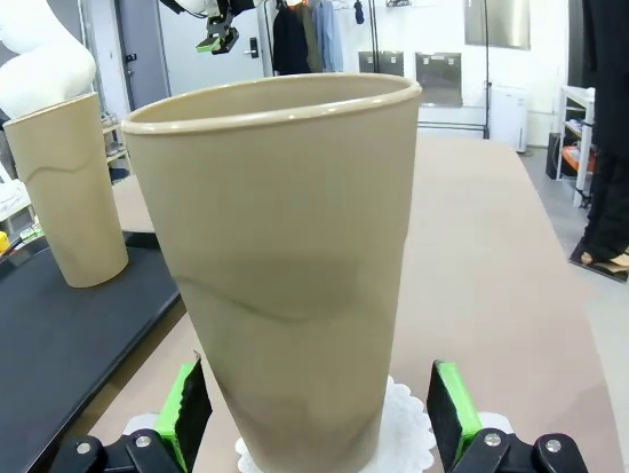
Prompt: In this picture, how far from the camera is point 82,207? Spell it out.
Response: thirty centimetres

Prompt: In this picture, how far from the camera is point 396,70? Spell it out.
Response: three hundred forty-eight centimetres

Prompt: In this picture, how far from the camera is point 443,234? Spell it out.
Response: thirty-six centimetres

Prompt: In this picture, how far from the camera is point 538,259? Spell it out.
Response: thirty-one centimetres

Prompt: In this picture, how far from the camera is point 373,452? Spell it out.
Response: seventeen centimetres

